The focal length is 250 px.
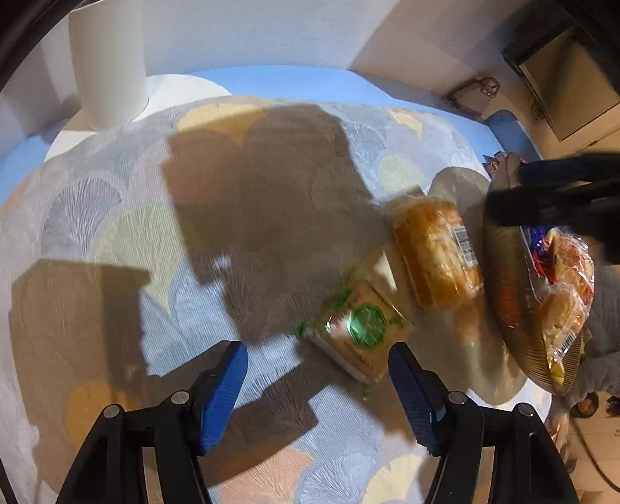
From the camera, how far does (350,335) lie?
116 mm

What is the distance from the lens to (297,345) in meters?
0.127

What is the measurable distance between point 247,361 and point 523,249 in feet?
0.610

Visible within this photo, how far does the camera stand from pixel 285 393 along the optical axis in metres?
0.116

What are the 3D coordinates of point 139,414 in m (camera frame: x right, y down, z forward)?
(-0.059, 0.053, 0.058)

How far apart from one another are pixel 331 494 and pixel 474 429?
11.5cm

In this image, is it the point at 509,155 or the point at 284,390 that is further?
the point at 509,155

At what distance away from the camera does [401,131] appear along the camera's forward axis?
0.708 feet

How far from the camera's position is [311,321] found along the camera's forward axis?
12.9cm

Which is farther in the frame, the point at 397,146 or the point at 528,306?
the point at 397,146

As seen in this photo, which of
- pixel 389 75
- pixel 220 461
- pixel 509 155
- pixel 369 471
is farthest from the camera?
pixel 389 75

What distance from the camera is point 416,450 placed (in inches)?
5.10

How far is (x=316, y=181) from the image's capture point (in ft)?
0.515

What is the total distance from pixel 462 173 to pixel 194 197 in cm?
27.0

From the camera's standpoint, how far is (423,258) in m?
0.145

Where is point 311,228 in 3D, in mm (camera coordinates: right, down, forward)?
(1, -14, 148)

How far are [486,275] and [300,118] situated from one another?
7.94 inches

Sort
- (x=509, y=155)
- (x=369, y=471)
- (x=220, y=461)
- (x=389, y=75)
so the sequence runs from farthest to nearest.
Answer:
1. (x=389, y=75)
2. (x=509, y=155)
3. (x=369, y=471)
4. (x=220, y=461)

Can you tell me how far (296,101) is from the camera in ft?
0.566

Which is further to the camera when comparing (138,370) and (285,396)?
(285,396)

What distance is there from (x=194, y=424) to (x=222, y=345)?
0.054 meters

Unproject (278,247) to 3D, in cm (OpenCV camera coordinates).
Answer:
(-1.7, -0.3, 13.7)

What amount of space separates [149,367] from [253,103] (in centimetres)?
16.9
